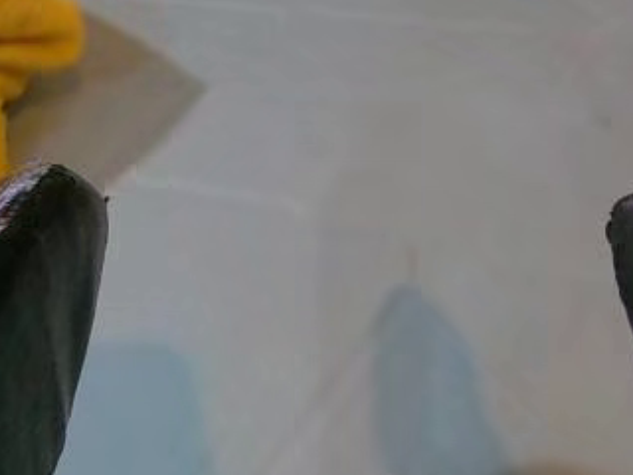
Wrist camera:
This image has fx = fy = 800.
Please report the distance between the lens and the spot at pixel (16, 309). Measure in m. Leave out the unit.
0.071
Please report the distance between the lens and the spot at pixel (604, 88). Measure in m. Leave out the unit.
0.232
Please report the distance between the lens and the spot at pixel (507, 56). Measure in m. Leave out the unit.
0.255
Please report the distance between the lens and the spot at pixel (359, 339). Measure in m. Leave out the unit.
0.171
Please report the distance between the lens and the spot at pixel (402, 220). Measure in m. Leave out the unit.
0.199
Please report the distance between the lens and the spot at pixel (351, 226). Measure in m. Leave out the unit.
0.200
